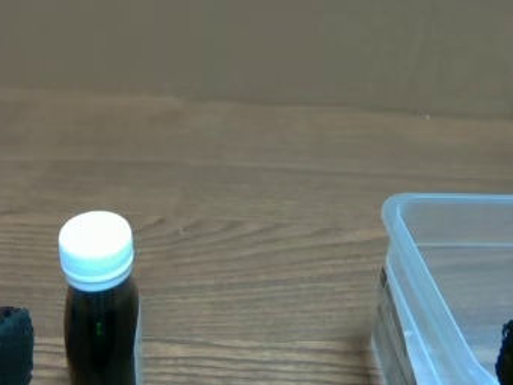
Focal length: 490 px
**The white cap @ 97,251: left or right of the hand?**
left

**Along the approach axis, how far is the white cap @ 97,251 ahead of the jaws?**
8.9 centimetres

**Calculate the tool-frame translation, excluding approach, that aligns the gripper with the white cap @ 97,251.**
6.6 centimetres left, then 4.5 centimetres down

